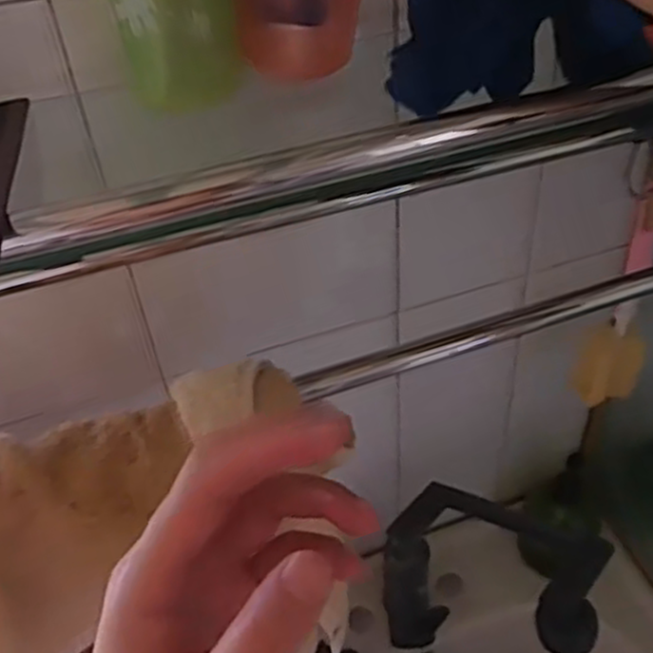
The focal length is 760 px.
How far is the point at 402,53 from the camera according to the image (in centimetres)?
33.0

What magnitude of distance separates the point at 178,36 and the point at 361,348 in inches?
13.86

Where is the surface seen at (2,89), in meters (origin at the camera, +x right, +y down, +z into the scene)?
(-0.180, -0.132, 0.423)

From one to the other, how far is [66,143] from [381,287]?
0.29 meters

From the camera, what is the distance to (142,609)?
237mm

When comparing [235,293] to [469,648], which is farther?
[469,648]

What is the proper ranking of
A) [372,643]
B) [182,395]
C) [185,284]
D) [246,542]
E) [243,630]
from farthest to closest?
[372,643]
[185,284]
[182,395]
[246,542]
[243,630]

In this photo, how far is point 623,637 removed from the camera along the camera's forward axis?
80.6 centimetres

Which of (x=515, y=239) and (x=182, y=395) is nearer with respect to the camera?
(x=182, y=395)

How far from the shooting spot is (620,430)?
0.81 m

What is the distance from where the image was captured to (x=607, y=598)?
2.711ft

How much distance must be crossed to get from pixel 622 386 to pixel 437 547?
1.023 ft

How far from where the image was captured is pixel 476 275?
662 millimetres

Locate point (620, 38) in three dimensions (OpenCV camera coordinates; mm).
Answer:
(120, -118, 299)

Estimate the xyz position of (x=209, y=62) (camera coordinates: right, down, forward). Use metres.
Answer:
(-0.061, -0.138, 0.391)

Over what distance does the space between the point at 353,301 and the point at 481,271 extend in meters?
0.12

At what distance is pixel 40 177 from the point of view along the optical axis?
0.44 m

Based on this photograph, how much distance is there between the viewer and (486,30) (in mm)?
306

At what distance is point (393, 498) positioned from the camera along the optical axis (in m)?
0.82

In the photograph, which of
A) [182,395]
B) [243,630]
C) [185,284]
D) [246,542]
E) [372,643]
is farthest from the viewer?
[372,643]

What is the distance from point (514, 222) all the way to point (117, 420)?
0.38m

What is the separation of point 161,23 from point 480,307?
15.86 inches

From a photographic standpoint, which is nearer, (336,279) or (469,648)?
(336,279)
